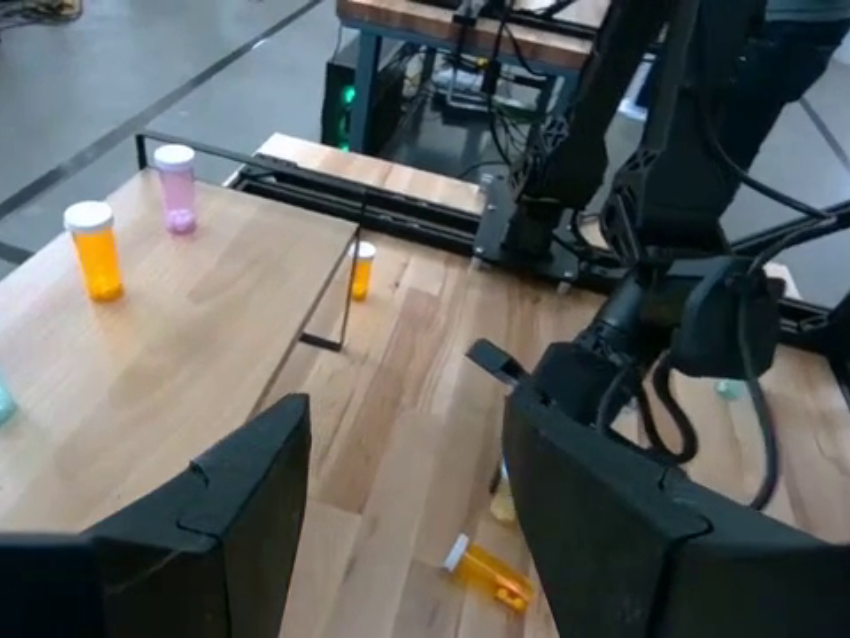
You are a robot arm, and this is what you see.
The horizontal and vertical correction to target the yellow bottle at (477, 567) is 7.0 centimetres right and 25.2 centimetres down.
Projected onto the approach axis, the distance from the fingertips to the yellow bottle at (477, 567) comes to 23.3 centimetres.
